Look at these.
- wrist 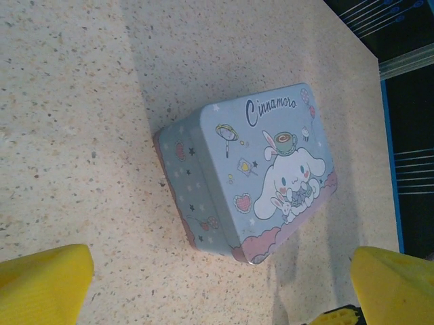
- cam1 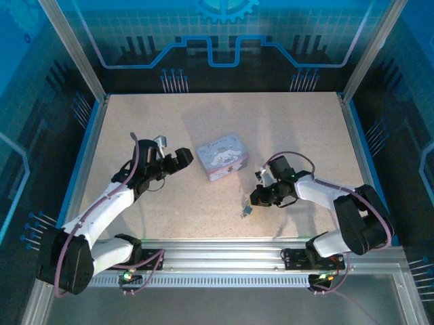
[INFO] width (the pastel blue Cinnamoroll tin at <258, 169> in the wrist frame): 12.7 centimeters
